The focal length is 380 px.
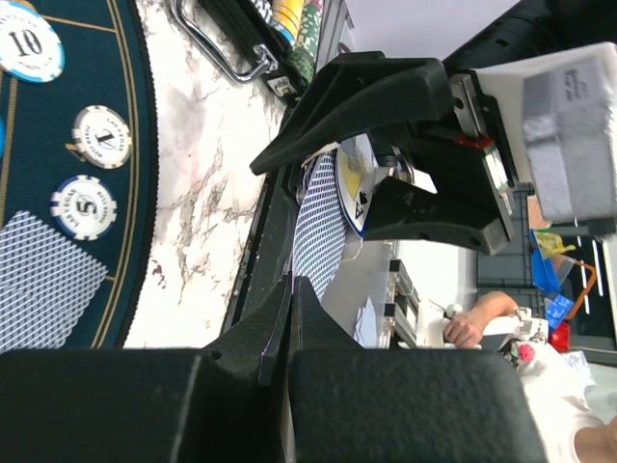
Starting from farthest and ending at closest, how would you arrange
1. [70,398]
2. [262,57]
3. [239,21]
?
[262,57]
[239,21]
[70,398]

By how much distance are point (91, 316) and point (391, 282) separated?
0.769 meters

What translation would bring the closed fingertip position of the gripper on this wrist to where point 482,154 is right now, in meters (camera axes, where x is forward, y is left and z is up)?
(0.021, -0.084, 0.056)

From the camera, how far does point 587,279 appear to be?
2359 mm

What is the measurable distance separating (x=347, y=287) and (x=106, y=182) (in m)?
0.471

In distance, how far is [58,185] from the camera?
22.0 centimetres

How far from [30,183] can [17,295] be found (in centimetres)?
6.1

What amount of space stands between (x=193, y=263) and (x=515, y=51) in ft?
0.897

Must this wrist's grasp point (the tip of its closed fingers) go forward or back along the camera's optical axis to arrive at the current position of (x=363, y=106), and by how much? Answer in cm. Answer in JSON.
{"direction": "forward", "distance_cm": 2.6}

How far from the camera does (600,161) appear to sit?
11.4 cm

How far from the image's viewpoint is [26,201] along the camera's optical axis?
0.669 feet

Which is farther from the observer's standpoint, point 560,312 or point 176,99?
point 560,312

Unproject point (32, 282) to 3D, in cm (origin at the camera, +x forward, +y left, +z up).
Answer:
(20.5, 15.4, -2.5)

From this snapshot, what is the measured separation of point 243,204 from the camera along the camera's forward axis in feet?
1.294

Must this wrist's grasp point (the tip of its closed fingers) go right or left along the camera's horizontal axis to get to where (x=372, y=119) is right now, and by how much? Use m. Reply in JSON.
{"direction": "right", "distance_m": 0.035}

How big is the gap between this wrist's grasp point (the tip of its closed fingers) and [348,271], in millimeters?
522

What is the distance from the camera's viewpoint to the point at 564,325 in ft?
6.858

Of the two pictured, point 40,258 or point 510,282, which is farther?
point 510,282

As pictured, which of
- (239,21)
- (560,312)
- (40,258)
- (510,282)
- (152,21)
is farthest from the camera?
(510,282)

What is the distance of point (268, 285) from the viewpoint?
43.6cm

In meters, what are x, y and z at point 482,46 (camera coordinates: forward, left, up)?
(0.198, -0.090, 0.100)

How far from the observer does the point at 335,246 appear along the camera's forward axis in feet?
0.701

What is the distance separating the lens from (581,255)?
2.361 metres

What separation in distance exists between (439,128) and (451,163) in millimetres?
20

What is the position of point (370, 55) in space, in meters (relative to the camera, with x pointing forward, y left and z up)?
(0.193, -0.030, 0.093)

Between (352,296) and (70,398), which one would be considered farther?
(352,296)

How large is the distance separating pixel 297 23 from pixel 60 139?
29.0 cm
